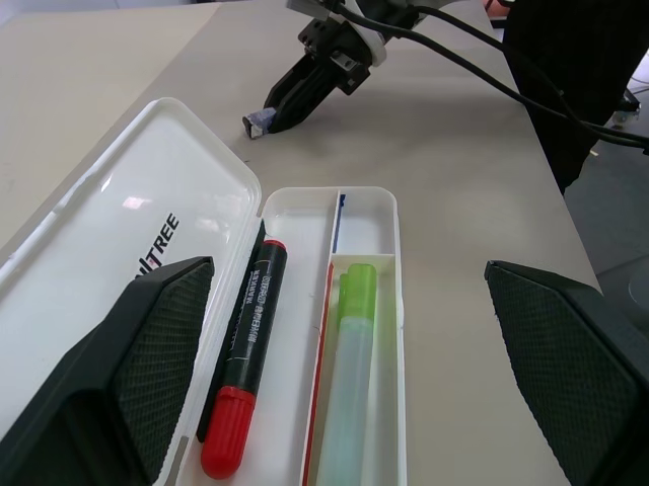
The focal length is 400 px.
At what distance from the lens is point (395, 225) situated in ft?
0.79

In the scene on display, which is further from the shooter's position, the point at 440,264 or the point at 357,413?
the point at 440,264

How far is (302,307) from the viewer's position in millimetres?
219

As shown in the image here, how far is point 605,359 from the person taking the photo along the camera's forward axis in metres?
0.06

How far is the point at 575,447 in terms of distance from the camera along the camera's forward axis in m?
0.07

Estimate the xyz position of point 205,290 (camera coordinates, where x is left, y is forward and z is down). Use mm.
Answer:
(28, 96, 11)

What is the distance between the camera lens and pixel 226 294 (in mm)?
200

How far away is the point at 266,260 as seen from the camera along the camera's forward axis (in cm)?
21.9

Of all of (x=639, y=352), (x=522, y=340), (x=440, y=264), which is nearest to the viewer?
(x=639, y=352)

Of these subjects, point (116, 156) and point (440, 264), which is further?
point (440, 264)

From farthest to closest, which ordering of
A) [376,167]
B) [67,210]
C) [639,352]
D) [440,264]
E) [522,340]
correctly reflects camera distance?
1. [376,167]
2. [440,264]
3. [67,210]
4. [522,340]
5. [639,352]

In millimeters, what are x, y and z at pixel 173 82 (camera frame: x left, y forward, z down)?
(170, 450, -185)

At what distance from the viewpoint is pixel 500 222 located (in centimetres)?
25.2

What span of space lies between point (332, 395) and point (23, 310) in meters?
0.12

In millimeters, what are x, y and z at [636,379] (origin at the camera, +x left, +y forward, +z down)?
(-45, 57, 19)

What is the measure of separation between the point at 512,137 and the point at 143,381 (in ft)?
1.07

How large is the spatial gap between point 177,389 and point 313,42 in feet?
0.96

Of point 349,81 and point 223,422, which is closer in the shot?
point 223,422

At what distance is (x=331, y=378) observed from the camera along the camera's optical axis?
0.624 ft

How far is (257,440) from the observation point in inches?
6.88

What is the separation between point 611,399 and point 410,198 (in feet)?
0.72

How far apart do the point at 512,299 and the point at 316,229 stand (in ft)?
0.59

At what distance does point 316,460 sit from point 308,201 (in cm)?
16.2
